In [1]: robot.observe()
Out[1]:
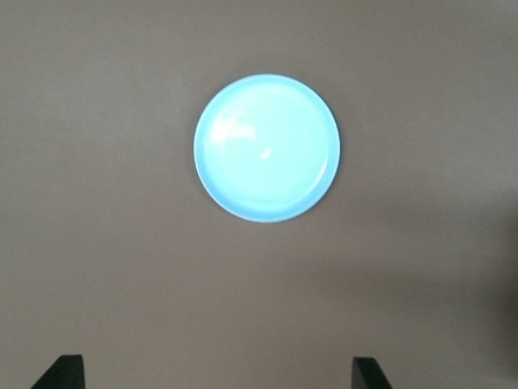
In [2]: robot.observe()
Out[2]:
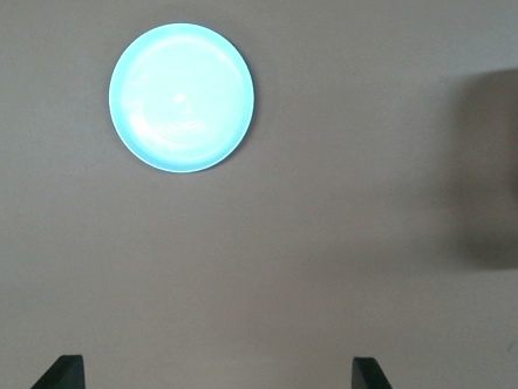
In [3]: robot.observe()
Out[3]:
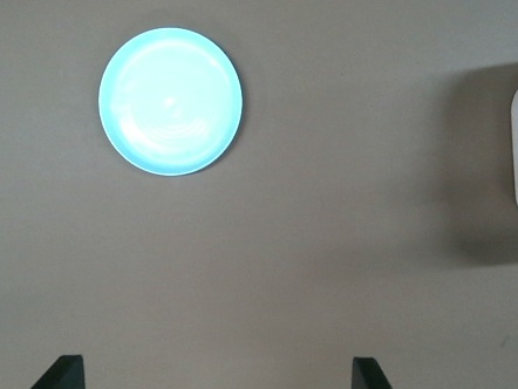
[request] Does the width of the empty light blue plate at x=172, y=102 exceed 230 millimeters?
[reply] no
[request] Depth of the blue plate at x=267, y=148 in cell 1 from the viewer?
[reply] 591 millimeters
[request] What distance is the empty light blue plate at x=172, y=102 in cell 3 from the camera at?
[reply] 591 millimeters
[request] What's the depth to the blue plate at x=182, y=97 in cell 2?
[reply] 587 millimeters
